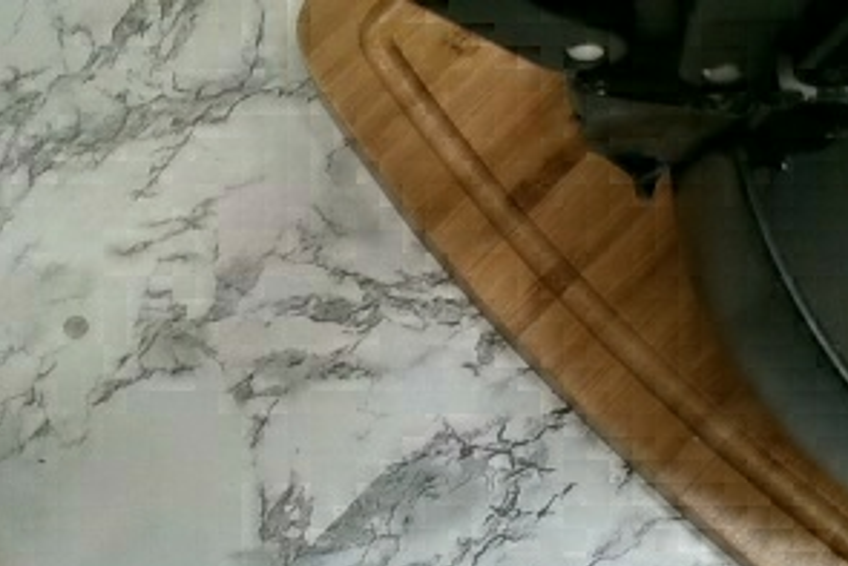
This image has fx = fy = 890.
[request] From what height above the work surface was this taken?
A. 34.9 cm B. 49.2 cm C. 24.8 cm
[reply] C
